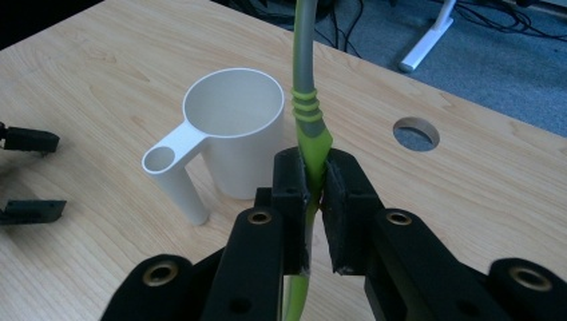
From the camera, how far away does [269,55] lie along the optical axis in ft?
1.325

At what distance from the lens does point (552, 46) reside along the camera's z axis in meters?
1.310

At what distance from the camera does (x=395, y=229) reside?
0.068m

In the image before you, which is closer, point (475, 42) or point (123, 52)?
point (123, 52)

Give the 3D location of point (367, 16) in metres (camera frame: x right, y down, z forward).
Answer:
(0.430, -0.734, 1.479)

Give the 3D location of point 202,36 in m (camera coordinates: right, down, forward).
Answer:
(-0.120, -0.185, 0.433)

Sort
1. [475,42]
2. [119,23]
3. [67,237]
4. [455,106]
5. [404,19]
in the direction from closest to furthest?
[67,237], [455,106], [119,23], [475,42], [404,19]

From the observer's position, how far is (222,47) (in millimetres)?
418

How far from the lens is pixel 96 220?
0.269 metres

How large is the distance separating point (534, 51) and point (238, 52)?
1516 millimetres

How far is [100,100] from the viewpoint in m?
0.359

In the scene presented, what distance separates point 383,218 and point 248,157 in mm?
153

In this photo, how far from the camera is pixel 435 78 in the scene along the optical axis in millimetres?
1202

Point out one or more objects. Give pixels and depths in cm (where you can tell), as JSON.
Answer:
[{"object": "stick", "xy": [308, 121], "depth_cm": 9.1}, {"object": "cup", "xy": [234, 134]}]

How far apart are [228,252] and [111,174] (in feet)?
0.943

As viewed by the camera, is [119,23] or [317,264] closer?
[317,264]

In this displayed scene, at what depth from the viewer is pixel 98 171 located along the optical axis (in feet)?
0.982

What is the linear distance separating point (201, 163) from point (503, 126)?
1.099 feet
